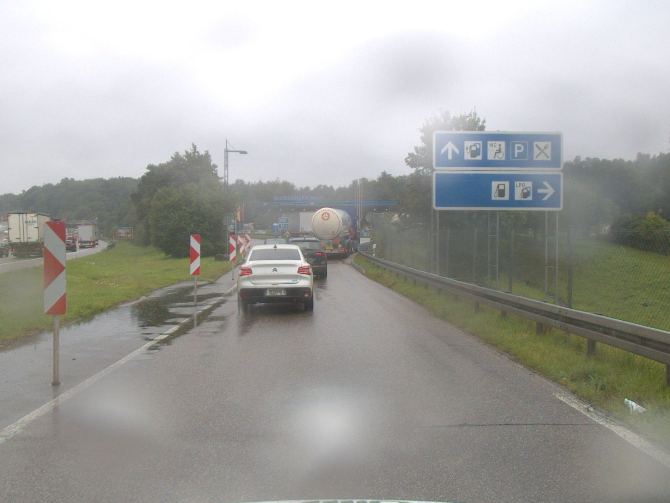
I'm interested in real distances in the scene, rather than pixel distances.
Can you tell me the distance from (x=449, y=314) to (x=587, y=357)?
604 cm

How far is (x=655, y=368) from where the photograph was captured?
26.8 ft

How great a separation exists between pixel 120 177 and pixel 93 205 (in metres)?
0.42

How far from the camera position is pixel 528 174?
23.7 metres

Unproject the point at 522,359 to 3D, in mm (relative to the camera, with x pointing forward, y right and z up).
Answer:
(9578, 2603, -1435)

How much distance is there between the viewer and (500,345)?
11.0 meters

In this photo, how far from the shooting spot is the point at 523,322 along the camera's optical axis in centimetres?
1229

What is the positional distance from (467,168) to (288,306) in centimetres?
1101

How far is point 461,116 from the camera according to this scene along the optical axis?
148ft

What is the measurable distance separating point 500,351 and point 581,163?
15.1 metres

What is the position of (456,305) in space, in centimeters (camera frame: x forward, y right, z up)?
(1585, 279, -117)

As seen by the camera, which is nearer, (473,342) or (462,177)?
(473,342)

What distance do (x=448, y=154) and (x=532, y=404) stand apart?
1765cm

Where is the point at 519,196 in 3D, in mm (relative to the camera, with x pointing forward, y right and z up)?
(23695, 6343, 1823)

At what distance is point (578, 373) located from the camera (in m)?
8.42

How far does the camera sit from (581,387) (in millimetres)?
7581

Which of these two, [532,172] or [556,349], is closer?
[556,349]

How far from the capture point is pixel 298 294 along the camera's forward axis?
1491 cm

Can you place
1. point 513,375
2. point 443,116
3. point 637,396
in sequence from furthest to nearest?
1. point 443,116
2. point 513,375
3. point 637,396

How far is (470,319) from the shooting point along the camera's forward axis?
13.9m

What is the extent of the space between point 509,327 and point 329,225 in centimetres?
3350

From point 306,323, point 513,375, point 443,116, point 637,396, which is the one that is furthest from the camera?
point 443,116

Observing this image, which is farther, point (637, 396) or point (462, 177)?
point (462, 177)
